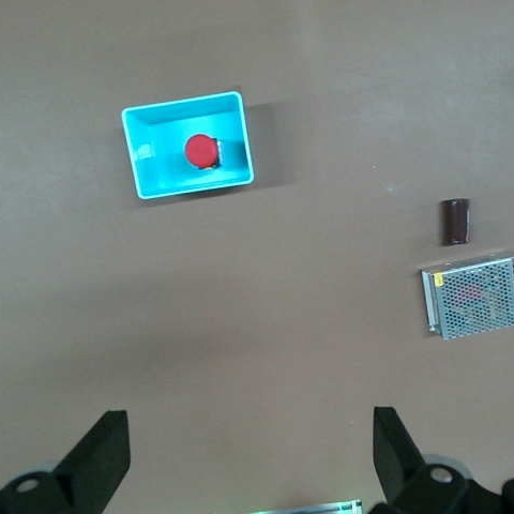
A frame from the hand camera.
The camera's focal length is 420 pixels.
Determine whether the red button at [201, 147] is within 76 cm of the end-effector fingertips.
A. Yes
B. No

A. Yes

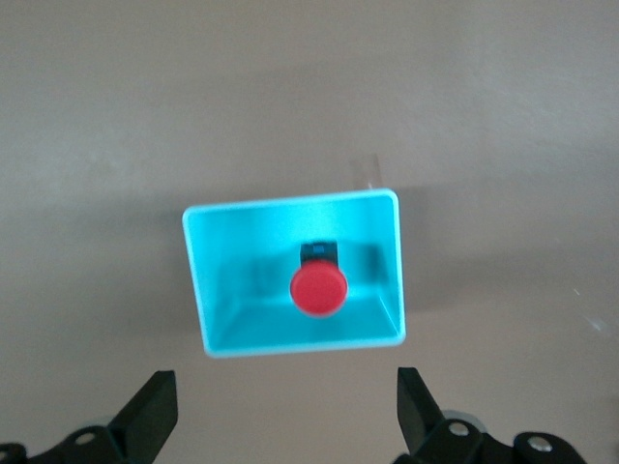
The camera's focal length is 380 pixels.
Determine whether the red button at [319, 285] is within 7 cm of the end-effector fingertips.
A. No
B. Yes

A. No

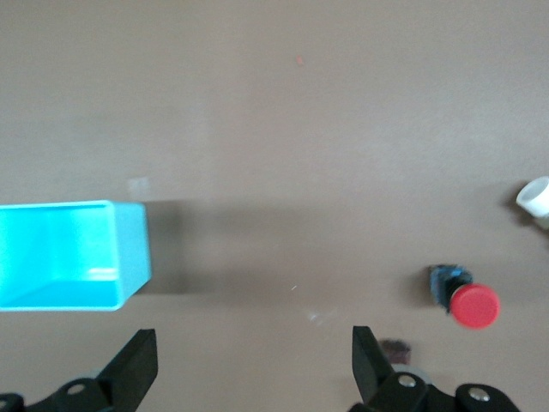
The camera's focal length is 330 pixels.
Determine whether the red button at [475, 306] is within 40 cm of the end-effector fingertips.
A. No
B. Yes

B. Yes

